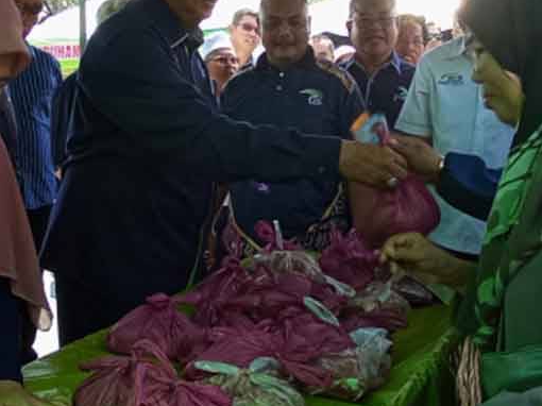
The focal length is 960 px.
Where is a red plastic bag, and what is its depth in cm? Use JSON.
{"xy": [399, 198], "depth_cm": 197.9}
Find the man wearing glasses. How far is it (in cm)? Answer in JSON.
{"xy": [167, 135], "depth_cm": 207.0}
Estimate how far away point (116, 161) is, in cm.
219.8
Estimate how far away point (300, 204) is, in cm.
293.2
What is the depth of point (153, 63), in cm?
207.9
